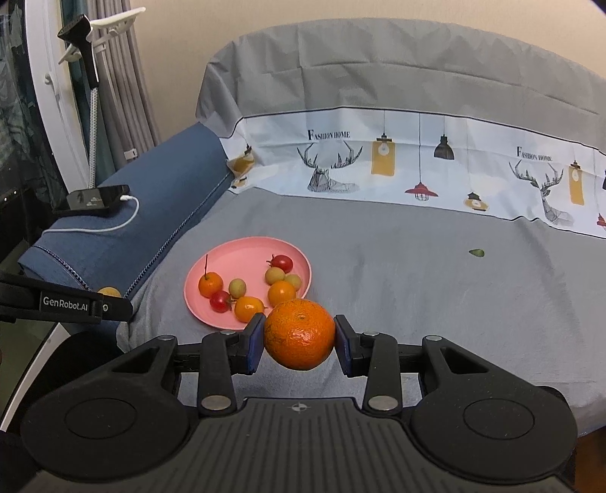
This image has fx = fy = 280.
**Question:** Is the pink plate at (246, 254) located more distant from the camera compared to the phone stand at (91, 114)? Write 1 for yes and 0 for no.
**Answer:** 0

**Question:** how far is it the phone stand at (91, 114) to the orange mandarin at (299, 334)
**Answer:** approximately 0.939 m

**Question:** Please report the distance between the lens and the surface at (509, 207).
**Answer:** approximately 0.537 m

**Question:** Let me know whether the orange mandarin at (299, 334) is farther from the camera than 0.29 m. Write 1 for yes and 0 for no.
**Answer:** 0

